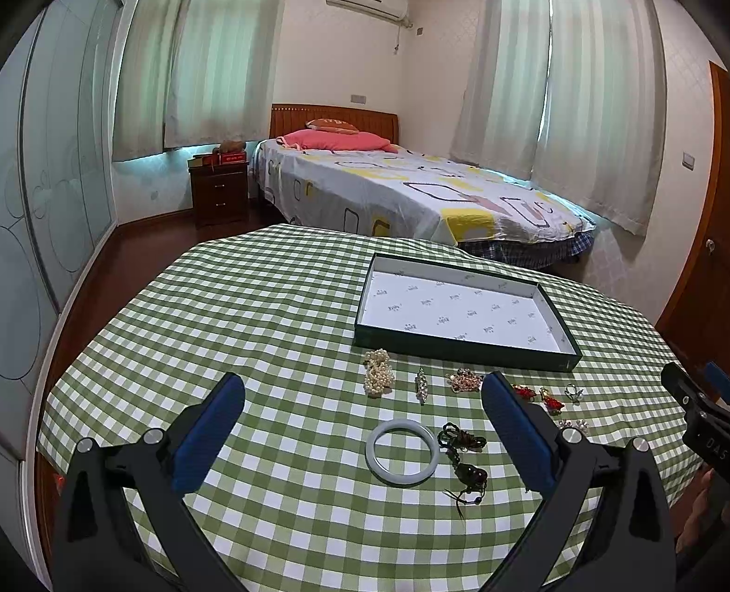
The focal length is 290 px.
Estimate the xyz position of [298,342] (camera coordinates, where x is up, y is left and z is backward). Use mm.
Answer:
(-58, 82, -346)

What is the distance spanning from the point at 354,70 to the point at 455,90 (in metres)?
1.00

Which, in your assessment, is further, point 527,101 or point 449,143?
point 449,143

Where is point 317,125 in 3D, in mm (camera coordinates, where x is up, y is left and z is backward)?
(1415, 391, -2048)

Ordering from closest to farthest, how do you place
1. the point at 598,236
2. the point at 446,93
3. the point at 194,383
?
the point at 194,383 → the point at 598,236 → the point at 446,93

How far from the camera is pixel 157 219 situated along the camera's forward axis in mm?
1905

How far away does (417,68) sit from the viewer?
7.136ft

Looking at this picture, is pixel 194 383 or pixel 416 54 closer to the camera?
pixel 194 383

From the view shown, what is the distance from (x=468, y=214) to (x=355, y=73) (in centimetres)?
245.5

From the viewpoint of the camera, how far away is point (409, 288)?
476mm

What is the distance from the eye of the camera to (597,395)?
0.957ft

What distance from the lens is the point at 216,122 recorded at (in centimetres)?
174.6

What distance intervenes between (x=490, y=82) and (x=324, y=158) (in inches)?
57.06

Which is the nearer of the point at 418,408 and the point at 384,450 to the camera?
the point at 384,450

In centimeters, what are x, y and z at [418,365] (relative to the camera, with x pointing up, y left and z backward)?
(-8.3, -6.4, -33.4)

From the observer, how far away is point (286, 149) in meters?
1.75

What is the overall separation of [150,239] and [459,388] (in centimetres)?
227.0

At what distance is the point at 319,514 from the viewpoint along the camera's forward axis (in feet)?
0.58

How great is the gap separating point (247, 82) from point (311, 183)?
144.7cm

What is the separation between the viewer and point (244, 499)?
0.17 m

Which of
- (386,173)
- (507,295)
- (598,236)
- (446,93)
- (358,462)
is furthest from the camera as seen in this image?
(446,93)

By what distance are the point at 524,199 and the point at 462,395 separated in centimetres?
129.8

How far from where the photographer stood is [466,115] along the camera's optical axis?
6.114 feet
